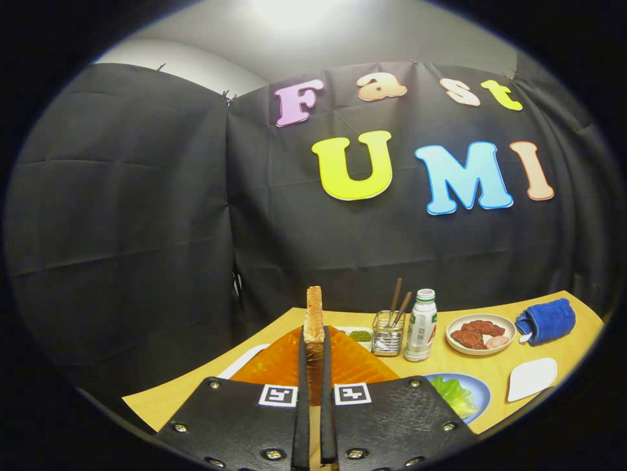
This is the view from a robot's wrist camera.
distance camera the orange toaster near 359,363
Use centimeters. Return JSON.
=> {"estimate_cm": 8.6}
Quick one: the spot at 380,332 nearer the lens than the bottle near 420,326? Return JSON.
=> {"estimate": false}
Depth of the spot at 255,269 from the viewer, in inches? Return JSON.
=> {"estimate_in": 37.3}
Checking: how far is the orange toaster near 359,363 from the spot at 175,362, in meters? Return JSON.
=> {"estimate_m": 0.902}
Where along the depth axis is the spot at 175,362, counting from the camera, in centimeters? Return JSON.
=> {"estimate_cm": 56.9}
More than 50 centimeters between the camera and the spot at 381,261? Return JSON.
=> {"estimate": true}
